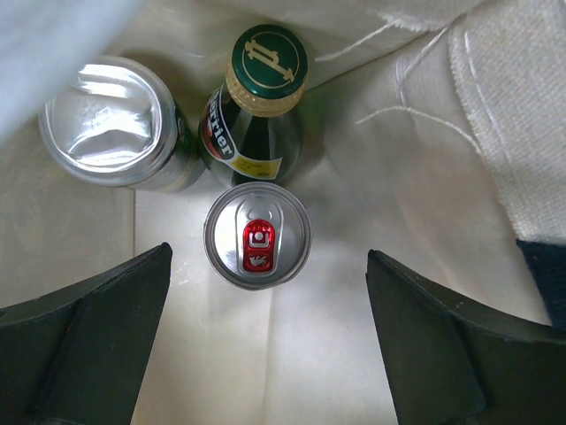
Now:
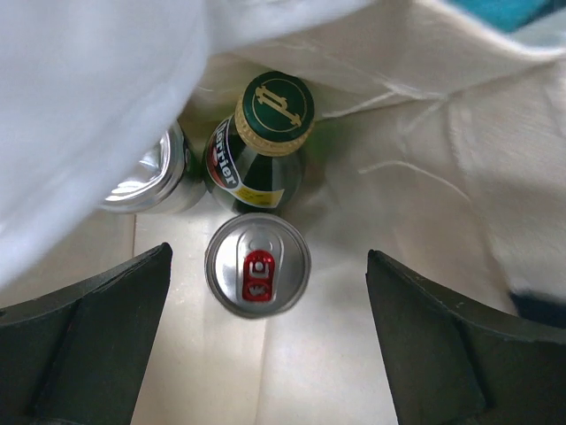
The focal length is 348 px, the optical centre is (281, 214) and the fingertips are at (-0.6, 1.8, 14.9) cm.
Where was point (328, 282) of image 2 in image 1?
[332, 258]
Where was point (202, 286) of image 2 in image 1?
[205, 265]
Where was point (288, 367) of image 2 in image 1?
[294, 342]
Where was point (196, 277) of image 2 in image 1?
[199, 257]
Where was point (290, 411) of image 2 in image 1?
[298, 385]
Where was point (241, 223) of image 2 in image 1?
[239, 193]
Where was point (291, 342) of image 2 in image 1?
[296, 316]
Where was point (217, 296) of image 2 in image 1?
[218, 268]
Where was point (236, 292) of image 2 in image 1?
[237, 263]
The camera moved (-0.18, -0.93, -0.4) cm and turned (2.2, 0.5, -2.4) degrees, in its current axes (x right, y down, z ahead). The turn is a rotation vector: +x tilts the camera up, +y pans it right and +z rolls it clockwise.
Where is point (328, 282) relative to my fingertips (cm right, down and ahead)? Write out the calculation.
In image 1: (332, 258)
Lens distortion: small, but there's too little parallax to triangulate reliably
Estimated depth ≈ 25.9 cm
Right of the camera = (x - centre x) · depth / focal length = (328 - 281) · 25.9 / 348 = 3.5 cm
Down from the camera = (y - centre y) · depth / focal length = (282 - 214) · 25.9 / 348 = 5.1 cm
From the fingertips = (right, down, depth) - fingertips = (3.5, 5.1, 25.9) - (-0.6, 1.8, 14.9) = (4.1, 3.3, 11.0) cm
Between the fingers? no
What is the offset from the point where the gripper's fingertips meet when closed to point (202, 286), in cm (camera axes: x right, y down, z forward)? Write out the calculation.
In image 1: (205, 265)
Lens distortion: small
Without the rotation = (205, 265) rotated by (-2.2, -0.5, 2.4) degrees = (199, 276)
Shift in y = 276 - 286 = -10 px
Pixels from centre = 276 - 214 = 62 px
Depth = (focal length · move down - pixels from centre · move ahead) / shift = (348 · (-0.93) - 62 · (-0.4)) / (-10) = (-323.64 - (-24.8)) / (-10) = -298.84 / (-10) = 29.9 cm
Right of the camera = (x - centre x) · depth / focal length = (202 - 281) · 29.9 / 348 = -6.8 cm
Down from the camera = (y - centre y) · depth / focal length = (286 - 214) · 29.9 / 348 = 6.2 cm
From the fingertips = (right, down, depth) - fingertips = (-6.8, 6.2, 29.9) - (-0.6, 1.8, 14.9) = (-6.2, 4.4, 15.0) cm
Between the fingers? no
